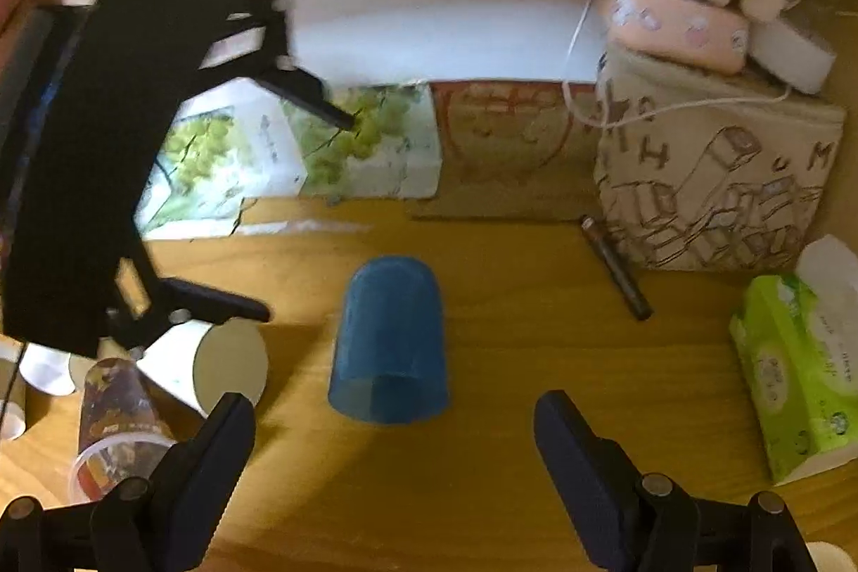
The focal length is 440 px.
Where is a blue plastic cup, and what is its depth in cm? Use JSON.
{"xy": [389, 339], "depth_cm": 24.6}
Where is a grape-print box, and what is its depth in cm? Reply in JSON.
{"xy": [318, 150], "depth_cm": 45.2}
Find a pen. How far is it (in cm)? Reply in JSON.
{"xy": [614, 267], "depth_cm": 30.7}
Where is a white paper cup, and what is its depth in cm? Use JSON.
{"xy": [210, 358], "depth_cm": 25.8}
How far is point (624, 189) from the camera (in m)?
0.289
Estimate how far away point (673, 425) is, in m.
0.224
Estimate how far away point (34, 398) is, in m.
0.320
